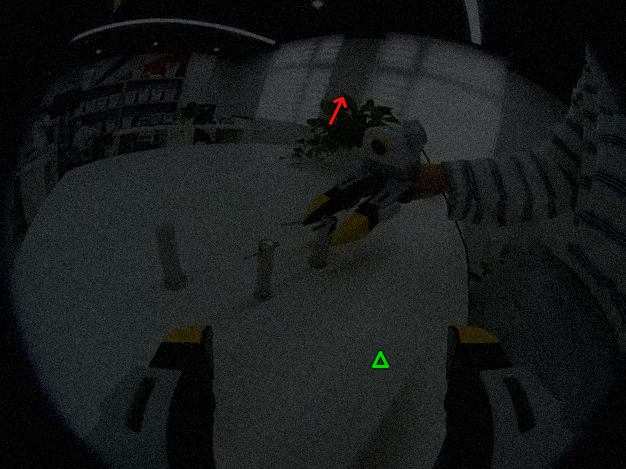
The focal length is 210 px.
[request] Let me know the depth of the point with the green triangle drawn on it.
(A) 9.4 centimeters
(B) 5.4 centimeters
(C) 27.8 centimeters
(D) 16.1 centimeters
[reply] (D)
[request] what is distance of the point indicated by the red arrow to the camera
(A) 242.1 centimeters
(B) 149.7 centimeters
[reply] (A)
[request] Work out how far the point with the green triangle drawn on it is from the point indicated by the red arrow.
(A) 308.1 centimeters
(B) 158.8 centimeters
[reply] (A)
